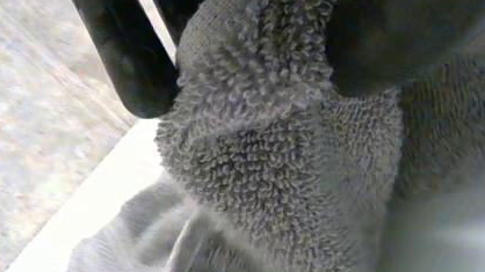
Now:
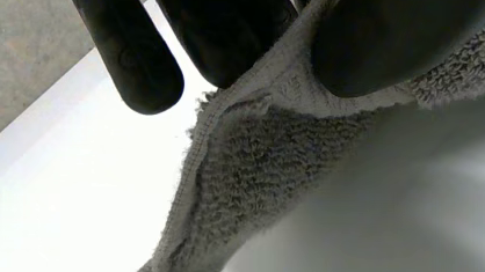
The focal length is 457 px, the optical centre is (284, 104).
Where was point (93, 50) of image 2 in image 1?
[9, 269]
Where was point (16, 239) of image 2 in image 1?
out of view
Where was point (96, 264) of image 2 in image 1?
out of view
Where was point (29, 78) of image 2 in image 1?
out of view
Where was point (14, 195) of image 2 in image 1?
out of view
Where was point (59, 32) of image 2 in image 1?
out of view
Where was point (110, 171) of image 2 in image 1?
out of view
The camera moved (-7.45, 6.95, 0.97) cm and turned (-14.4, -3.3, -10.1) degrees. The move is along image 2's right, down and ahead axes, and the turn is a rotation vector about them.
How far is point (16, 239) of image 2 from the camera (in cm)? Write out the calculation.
Match in image 1: out of view, so can't triangulate
Depth by eye ≈ 32.9 cm
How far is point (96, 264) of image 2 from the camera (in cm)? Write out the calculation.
Match in image 1: out of view, so can't triangulate
Depth by eye ≈ 25.7 cm
